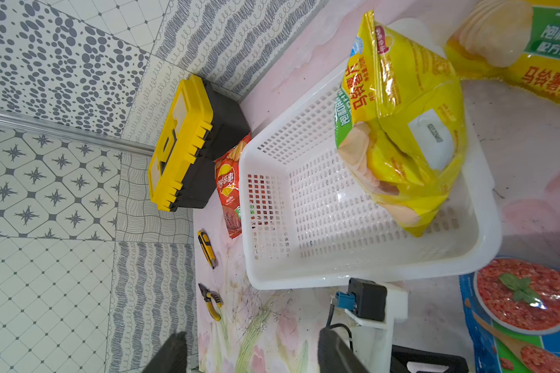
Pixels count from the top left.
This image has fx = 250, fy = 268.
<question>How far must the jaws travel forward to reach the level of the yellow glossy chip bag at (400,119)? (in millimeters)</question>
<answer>162 mm</answer>
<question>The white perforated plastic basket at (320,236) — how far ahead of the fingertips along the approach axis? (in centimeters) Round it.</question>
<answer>32 cm</answer>
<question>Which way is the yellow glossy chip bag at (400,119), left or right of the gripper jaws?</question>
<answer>Right</answer>
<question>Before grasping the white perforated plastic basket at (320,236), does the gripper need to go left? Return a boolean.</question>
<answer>False</answer>
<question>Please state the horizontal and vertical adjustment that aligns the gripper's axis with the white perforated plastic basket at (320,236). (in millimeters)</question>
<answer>126 mm right / 162 mm down</answer>
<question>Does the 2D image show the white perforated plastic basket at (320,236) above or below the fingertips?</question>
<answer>Above</answer>
